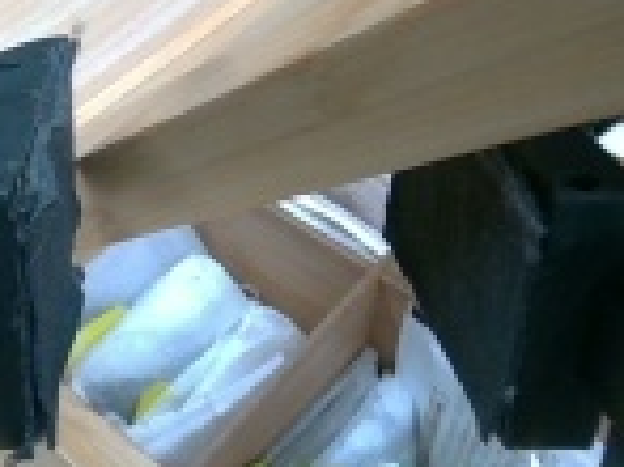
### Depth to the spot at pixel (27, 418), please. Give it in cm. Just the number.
8.3

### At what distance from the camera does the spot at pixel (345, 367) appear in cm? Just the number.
22.6

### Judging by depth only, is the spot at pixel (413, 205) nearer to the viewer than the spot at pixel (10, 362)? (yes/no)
No

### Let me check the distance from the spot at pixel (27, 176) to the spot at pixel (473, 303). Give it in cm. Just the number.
4.5

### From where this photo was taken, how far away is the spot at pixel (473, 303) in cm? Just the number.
9.4

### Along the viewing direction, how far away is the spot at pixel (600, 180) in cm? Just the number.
8.2

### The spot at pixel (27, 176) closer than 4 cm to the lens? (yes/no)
No

